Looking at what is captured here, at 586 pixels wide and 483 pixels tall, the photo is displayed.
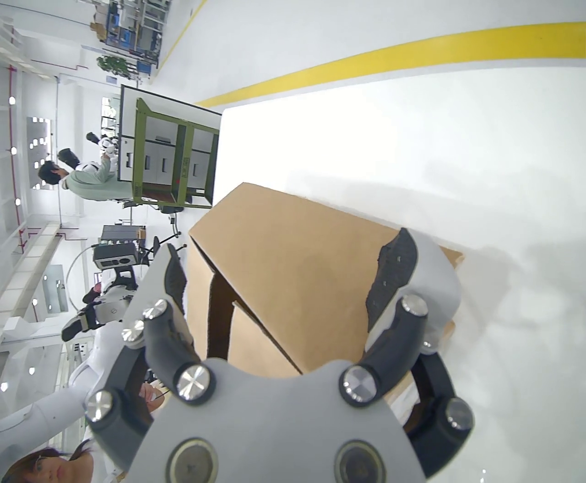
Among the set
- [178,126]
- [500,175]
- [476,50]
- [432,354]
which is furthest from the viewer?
[178,126]

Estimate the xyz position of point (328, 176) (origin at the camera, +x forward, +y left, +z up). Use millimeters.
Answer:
(307, -60, 78)

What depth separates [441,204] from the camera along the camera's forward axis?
0.649 feet

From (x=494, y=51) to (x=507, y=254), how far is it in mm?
815

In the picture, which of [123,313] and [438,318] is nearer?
[438,318]

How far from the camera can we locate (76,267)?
182.44 inches

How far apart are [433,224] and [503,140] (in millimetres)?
86

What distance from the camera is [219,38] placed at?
219.9 centimetres

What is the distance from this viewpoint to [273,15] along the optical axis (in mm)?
1459

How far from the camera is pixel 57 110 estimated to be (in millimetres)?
4327

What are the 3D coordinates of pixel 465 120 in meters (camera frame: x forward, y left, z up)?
(0.178, -0.158, 0.097)

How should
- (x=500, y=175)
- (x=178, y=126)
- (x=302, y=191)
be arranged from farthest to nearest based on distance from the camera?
(x=178, y=126) > (x=302, y=191) > (x=500, y=175)

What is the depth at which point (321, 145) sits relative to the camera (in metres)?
0.316

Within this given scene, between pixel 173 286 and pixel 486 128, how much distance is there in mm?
254

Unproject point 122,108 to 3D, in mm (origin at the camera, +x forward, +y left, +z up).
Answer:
(1591, 1244, 945)

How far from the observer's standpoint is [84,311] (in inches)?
13.74

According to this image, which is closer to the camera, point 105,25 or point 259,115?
point 259,115

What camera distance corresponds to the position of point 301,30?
1.238m

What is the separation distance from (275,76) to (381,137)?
1.554m

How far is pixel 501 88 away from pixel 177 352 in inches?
10.78

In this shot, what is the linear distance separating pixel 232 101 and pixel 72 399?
7.125ft

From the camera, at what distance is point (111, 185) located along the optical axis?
1.974 meters

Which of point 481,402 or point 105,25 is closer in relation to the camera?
point 481,402
